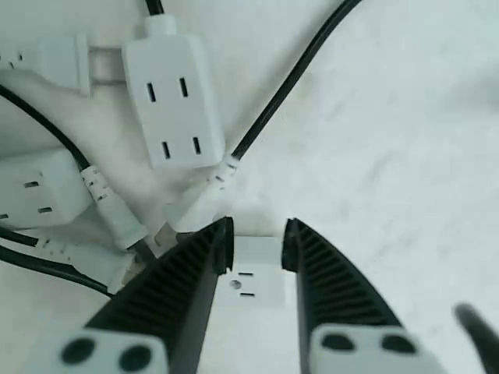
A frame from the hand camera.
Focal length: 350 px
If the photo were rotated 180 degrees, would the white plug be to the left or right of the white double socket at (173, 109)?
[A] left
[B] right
[B] right
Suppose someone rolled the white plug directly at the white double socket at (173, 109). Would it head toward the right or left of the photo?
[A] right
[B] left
[A] right
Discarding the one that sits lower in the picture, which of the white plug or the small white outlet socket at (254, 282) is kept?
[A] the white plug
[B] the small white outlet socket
[A] the white plug
